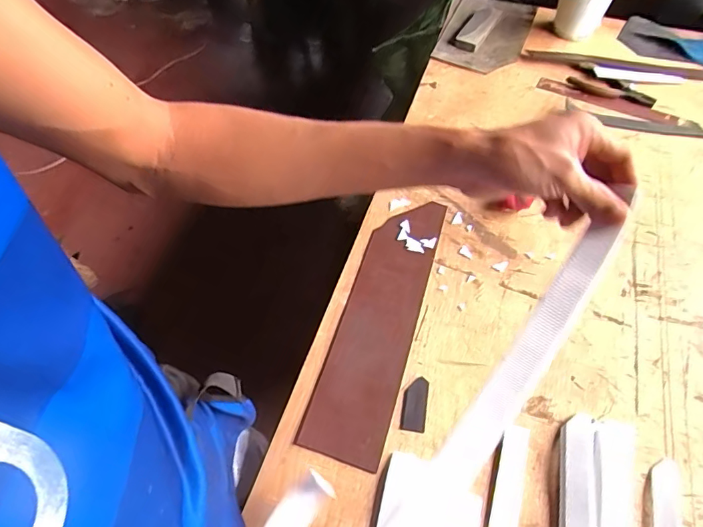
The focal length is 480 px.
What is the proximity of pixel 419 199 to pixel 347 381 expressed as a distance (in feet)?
1.074

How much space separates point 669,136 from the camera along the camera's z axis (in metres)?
0.814

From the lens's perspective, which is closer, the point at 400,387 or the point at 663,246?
the point at 400,387

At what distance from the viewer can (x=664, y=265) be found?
2.250ft

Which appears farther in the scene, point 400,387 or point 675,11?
point 675,11

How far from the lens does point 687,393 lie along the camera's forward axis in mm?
580

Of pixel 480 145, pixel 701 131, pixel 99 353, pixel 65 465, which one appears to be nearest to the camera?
pixel 65 465

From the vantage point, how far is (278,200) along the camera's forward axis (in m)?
0.388

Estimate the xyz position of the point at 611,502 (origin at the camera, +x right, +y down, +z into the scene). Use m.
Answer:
(0.278, 0.256, 0.511)

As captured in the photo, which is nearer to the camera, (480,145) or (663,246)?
(480,145)

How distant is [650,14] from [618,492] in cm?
101.2

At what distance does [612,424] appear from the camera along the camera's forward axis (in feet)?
1.834

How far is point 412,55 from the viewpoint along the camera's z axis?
1136 mm

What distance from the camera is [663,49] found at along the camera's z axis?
941 millimetres

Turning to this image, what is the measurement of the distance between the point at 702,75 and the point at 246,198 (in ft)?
3.066

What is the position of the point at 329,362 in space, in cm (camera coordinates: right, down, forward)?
(-2.8, 12.8, 61.8)

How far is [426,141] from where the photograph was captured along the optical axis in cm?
35.3

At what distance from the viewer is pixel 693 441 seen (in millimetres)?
548

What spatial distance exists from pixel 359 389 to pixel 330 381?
0.038 metres

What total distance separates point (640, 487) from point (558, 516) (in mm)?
100

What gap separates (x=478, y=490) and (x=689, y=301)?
397 millimetres

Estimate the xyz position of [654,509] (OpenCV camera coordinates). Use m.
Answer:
(0.322, 0.262, 0.508)

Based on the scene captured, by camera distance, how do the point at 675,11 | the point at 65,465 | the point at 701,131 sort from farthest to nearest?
the point at 675,11 > the point at 701,131 > the point at 65,465
